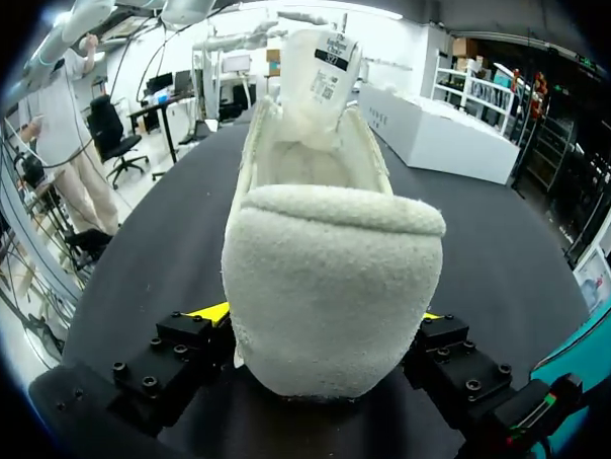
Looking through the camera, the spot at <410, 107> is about 28.0 cm away.
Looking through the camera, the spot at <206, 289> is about 14.6 cm away.
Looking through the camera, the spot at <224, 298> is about 14.2 cm away.
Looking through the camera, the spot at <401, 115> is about 31.4 cm away.
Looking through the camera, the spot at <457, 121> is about 25.2 cm away.
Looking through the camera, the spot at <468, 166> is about 30.3 cm away.
